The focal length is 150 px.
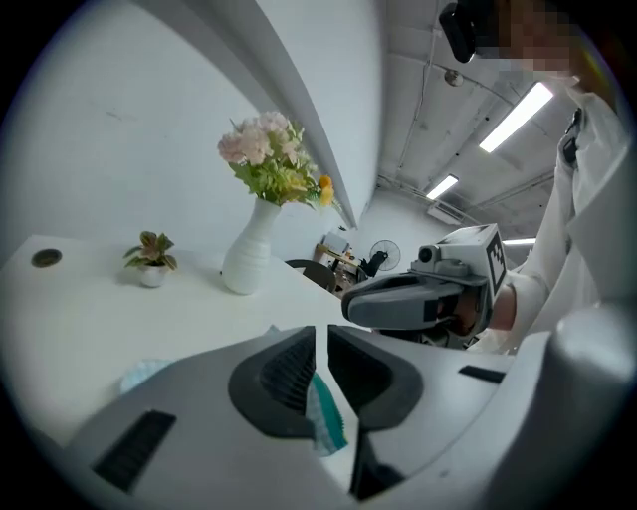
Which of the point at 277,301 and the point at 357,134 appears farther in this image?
the point at 357,134

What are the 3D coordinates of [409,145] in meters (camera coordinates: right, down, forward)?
(1.785, -2.170, 2.340)

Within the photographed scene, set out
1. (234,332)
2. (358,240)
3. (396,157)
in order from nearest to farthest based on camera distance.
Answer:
(234,332) < (396,157) < (358,240)

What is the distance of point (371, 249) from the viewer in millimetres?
4468

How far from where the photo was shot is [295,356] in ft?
0.257

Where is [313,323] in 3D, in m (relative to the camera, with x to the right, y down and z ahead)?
(-0.015, 0.153, 0.316)

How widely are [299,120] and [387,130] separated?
2.619 metres

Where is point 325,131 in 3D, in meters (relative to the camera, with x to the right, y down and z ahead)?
(0.034, -0.693, 0.708)

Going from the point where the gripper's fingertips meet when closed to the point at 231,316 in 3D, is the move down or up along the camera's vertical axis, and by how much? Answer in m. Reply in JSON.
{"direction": "down", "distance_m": 0.053}

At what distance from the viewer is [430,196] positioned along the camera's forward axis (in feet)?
10.519

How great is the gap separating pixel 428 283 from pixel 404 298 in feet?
0.135

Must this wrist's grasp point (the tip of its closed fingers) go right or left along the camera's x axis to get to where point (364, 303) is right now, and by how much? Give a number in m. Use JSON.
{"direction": "right", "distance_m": 0.025}

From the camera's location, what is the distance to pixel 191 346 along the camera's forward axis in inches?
5.47

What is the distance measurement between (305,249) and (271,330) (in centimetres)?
150.8

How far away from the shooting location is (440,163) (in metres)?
2.330

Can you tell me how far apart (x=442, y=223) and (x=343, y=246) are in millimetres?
4154

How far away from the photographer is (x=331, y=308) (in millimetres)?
421

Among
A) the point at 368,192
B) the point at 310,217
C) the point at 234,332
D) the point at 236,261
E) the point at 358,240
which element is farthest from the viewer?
the point at 358,240

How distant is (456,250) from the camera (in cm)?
12.3

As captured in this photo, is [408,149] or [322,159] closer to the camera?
[322,159]

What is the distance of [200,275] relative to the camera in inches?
11.15

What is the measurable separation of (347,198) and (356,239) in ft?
10.194

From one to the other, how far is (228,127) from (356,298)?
0.681 meters

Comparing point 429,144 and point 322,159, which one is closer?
point 322,159

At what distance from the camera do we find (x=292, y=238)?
132.6cm

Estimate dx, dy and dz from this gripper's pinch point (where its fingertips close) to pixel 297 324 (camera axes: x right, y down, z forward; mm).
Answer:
(-55, 90, 181)

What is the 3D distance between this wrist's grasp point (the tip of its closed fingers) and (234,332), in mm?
181
